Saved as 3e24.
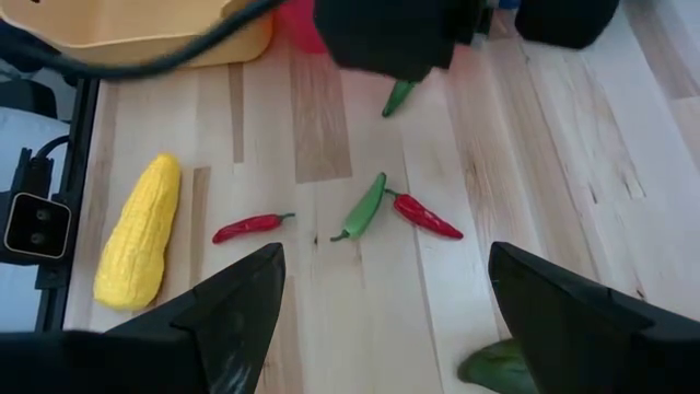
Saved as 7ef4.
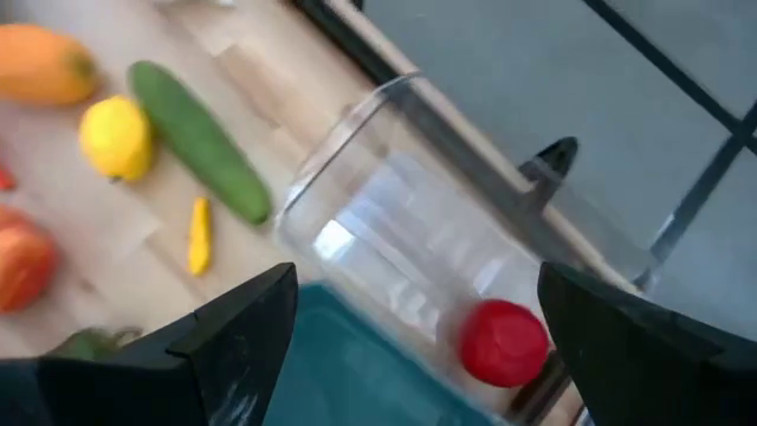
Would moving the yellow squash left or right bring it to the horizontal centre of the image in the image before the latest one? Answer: right
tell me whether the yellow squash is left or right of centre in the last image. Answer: left
